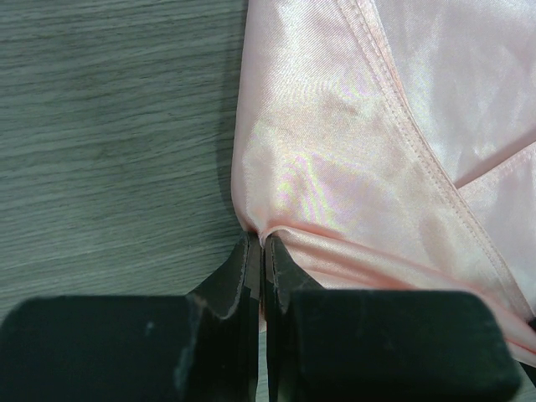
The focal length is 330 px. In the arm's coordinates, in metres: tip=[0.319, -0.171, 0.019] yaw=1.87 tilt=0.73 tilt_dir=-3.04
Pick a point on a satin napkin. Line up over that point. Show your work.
Satin napkin: pixel (386, 133)
Where the gripper would land: (259, 240)
Gap right in the image: about 0.059 m
Gap up in the image: about 0.049 m
Image right, in the arm's axes = (cos(yaw), sin(yaw)) = (cos(1.87), sin(1.87)) = (-0.295, 0.956)
Image up, in the arm's axes = (-sin(yaw), cos(yaw)) = (-0.956, -0.295)
Move = gap right * image right + gap up * image up = 0.059 * (-0.295, 0.956) + 0.049 * (-0.956, -0.295) = (-0.064, 0.042) m
Goal = tip + move = (0.319, -0.171) + (-0.064, 0.042) = (0.255, -0.129) m
Distance to move = sqrt((-0.064)^2 + 0.042^2) = 0.077 m
Lined up before moving (within 0.02 m)? 0.077 >= 0.02, so no
